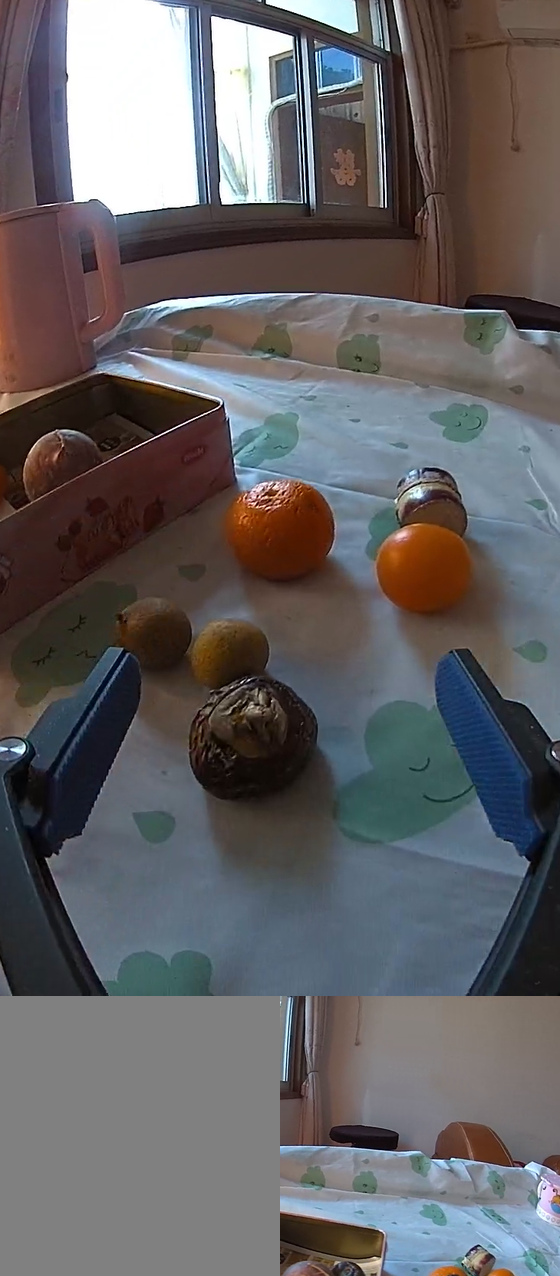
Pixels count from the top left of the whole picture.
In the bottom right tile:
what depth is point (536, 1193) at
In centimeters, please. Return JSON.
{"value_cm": 59}
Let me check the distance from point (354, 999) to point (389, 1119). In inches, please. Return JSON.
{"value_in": 53}
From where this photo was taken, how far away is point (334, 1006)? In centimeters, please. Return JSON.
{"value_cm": 248}
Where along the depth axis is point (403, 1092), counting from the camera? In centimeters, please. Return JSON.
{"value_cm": 262}
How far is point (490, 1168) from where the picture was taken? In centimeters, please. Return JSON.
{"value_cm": 58}
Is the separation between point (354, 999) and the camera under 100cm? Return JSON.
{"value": false}
